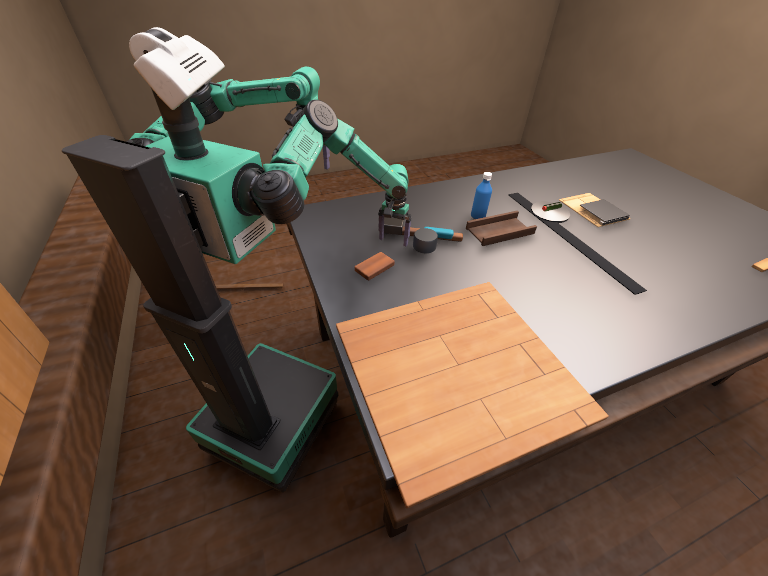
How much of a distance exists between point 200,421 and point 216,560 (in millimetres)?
460

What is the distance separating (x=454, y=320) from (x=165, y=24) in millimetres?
2703

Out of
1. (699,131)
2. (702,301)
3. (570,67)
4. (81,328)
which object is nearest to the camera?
(81,328)

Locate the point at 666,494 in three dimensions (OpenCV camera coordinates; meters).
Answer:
(1.106, 0.808, 1.409)

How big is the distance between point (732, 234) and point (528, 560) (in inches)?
56.29

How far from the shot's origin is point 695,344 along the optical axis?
985 mm

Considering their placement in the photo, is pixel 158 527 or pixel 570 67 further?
pixel 570 67

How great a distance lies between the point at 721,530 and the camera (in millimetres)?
1324

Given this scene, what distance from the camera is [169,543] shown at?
1.26 meters

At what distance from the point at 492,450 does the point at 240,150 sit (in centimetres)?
84.6

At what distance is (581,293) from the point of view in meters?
1.12

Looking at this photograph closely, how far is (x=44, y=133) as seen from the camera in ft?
5.04

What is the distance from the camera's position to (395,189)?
1030 mm

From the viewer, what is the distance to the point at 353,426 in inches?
62.21

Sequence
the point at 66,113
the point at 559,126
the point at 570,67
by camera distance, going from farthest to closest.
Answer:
1. the point at 559,126
2. the point at 570,67
3. the point at 66,113

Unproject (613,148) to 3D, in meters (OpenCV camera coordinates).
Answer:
(1.902, -1.156, 2.982)

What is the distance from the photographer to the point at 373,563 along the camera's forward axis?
1230mm

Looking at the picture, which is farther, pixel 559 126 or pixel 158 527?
pixel 559 126

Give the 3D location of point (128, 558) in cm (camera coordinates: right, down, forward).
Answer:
(-87.0, 92.1, 122.5)

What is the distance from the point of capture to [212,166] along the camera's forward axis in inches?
29.19

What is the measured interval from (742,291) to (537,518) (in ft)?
3.41

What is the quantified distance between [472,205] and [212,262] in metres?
1.74

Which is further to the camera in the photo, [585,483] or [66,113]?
[66,113]
